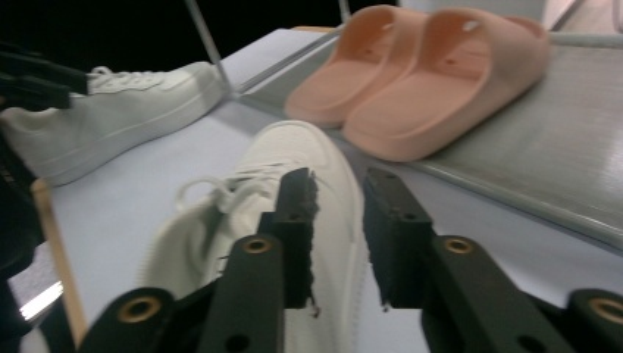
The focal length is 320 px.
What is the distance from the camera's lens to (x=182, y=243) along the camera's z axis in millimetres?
154

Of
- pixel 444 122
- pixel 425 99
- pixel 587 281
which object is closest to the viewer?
pixel 587 281

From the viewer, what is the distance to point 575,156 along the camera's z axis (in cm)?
23.6

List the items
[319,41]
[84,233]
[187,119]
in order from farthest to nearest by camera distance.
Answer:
[319,41] → [187,119] → [84,233]

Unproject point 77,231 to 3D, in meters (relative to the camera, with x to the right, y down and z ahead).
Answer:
(-0.251, 0.058, 0.340)

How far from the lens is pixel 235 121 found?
0.421 metres

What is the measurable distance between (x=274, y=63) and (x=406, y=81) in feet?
0.949

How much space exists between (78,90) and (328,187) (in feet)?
1.002

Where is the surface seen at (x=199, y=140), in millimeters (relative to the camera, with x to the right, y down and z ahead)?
(-143, -47, 410)

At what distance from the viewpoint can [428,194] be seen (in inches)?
9.89

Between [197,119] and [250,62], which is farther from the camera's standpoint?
[250,62]

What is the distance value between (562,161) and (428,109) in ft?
0.342

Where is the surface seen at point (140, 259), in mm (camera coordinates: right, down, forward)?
(-152, 74, 284)

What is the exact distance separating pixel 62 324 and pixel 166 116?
0.896 feet

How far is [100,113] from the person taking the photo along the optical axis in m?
0.399

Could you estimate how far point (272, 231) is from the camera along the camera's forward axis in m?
0.079

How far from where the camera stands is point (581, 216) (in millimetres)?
200

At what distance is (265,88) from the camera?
466 millimetres

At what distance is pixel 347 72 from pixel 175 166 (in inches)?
9.06

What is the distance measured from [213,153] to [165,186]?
0.213 feet

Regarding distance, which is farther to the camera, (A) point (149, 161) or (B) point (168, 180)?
(A) point (149, 161)

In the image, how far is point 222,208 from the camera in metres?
0.169
